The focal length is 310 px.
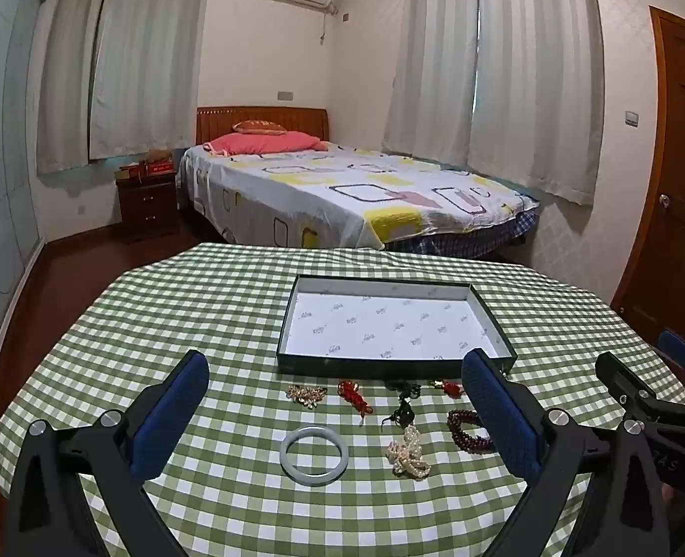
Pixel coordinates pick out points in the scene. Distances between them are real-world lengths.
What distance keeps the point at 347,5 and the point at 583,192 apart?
274.1 centimetres

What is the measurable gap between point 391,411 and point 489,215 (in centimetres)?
117.2

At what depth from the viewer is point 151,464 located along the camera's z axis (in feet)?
0.207

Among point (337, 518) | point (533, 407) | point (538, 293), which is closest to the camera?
point (533, 407)

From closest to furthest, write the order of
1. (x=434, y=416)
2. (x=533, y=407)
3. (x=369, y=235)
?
(x=533, y=407) → (x=434, y=416) → (x=369, y=235)

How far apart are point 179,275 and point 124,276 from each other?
0.132 metres

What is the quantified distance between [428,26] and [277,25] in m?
1.441

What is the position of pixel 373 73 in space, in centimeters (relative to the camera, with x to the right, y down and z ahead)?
(28.4, -181.0, 227.7)

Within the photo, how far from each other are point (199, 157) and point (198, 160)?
42 millimetres

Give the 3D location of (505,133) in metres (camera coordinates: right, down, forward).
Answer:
(1.023, -0.890, 1.559)

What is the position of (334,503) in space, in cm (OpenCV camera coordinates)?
(-0.7, 20.9, 22.8)

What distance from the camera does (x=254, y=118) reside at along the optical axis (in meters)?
2.395

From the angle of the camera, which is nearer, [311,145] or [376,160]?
[376,160]

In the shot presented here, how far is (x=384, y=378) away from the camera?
0.381m

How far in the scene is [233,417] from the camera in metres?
0.307

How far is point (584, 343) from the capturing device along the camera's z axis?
0.448 meters

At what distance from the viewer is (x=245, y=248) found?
2.423 feet

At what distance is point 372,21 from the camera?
205.6cm

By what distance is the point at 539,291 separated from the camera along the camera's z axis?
24.72 inches

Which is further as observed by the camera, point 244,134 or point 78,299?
point 244,134

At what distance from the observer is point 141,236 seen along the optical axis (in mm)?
1891

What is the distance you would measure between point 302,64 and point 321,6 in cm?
70.1
